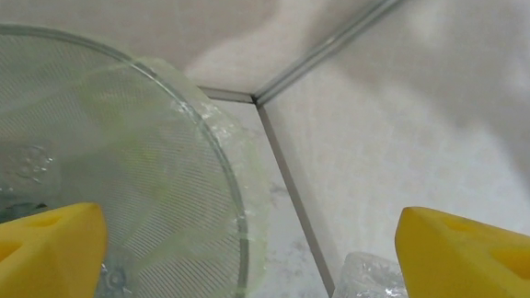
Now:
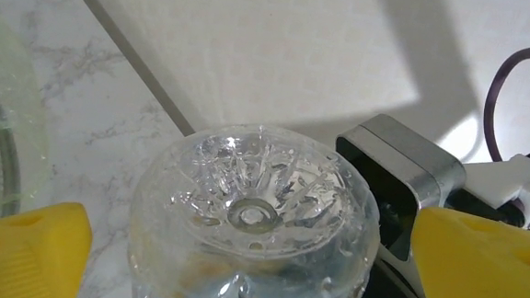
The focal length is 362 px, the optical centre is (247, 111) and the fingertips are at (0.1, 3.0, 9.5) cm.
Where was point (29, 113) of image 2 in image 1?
[262, 232]
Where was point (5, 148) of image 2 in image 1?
[244, 253]
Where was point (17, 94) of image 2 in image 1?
[259, 217]
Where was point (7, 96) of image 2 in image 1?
[254, 217]
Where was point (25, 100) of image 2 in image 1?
[263, 222]
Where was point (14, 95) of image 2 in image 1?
[257, 217]
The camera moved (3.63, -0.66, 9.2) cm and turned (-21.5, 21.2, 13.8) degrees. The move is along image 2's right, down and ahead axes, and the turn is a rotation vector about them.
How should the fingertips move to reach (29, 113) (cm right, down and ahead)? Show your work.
Same point in image 1: (262, 232)
Lens distortion: small
Without the rotation = (262, 232) rotated by (21.5, -21.2, -13.8) degrees = (139, 103)
Disparity in x = 139 − 29 = 110 px
Pixels from centre = 139 − 247 = -108 px
Depth = (focal length × move right − pixels from centre × move ahead) ÷ disparity = (362 × 3.63 − (-108) × 9.2) ÷ 110 = (1314.06 − (-993.6)) ÷ 110 = 2307.66 ÷ 110 = 21.0 cm
Right of the camera = (x − centre x) × depth ÷ focal length = (29 − 247) × 21.0 ÷ 362 = -12.6 cm
Down from the camera = (y − centre y) × depth ÷ focal length = (113 − 111) × 21.0 ÷ 362 = 0.1 cm
Offset = (right, down, depth) − fingertips = (-12.6, 0.1, 21.0) − (0.1, 3.0, 9.5) = (-12.7, -2.9, 11.5) cm
Between the fingers? no
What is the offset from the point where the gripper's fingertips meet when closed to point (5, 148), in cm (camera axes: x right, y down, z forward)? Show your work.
Same point in image 1: (244, 253)
Lens distortion: small
Without the rotation = (244, 253) rotated by (21.5, -21.2, -13.8) degrees = (127, 127)
Disparity in x = 127 − 5 = 122 px
Pixels from centre = 127 − 247 = -120 px
Depth = (focal length × move right − pixels from centre × move ahead) ÷ disparity = (362 × 3.63 − (-120) × 9.2) ÷ 122 = (1314.06 − (-1104)) ÷ 122 = 2418.06 ÷ 122 = 19.8 cm
Right of the camera ≈ -13.4 cm
Down from the camera ≈ 2.1 cm
Offset = (right, down, depth) − fingertips = (-13.4, 2.1, 19.8) − (0.1, 3.0, 9.5) = (-13.5, -0.9, 10.3) cm
Between the fingers? no
